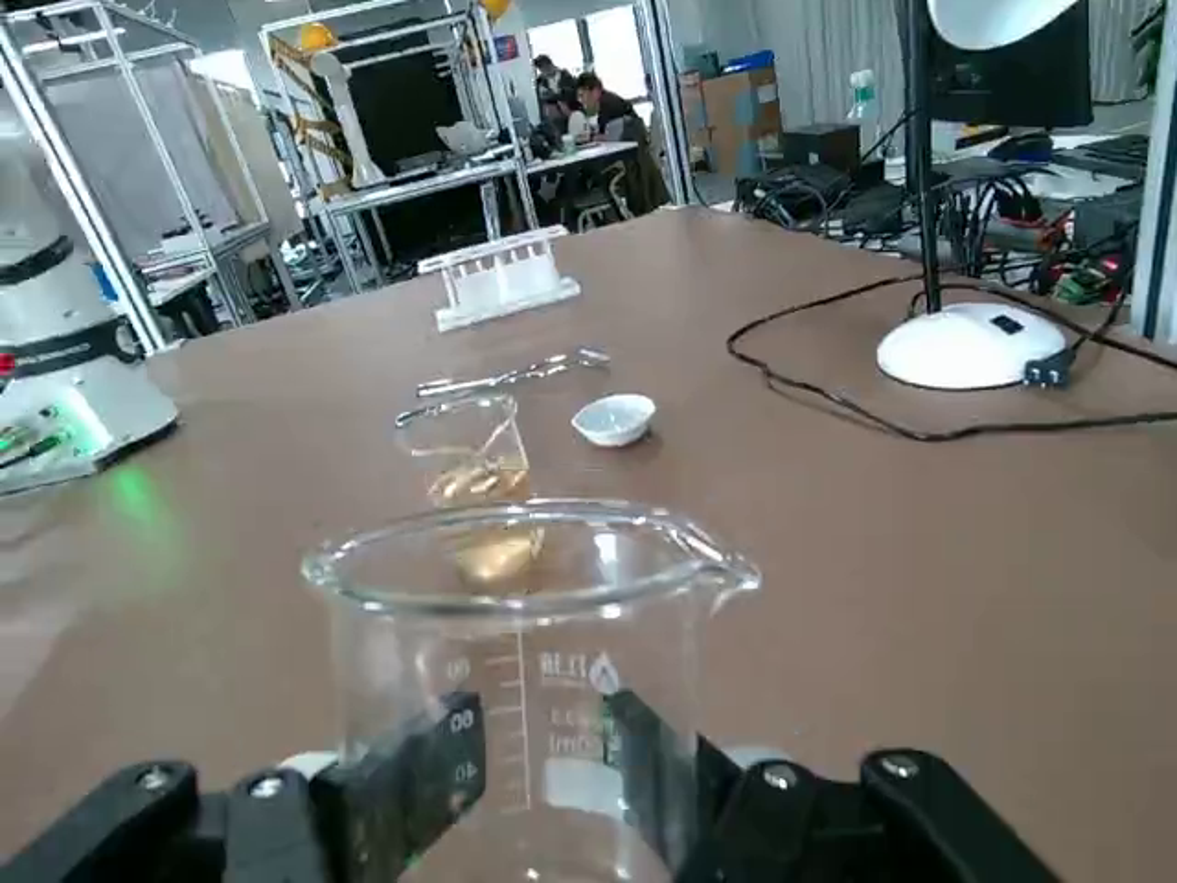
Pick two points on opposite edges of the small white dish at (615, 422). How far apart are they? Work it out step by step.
Real size ≈ 6.3 cm
Edge pixels: (574, 426), (651, 418)
Size in the image = √((651 − 574)² + (426 − 418)²) = 77 px
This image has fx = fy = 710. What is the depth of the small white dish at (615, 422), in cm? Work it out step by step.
Depth = focal length × real size / size in the image = 710 × 6.3 / 77 = 58.1 cm
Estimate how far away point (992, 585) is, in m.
0.354
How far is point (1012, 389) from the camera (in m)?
0.525
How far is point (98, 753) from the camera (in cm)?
38.9
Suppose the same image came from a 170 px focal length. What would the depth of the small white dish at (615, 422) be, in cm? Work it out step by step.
Depth = focal length × real size / size in the image = 170 × 6.3 / 77 = 13.9 cm
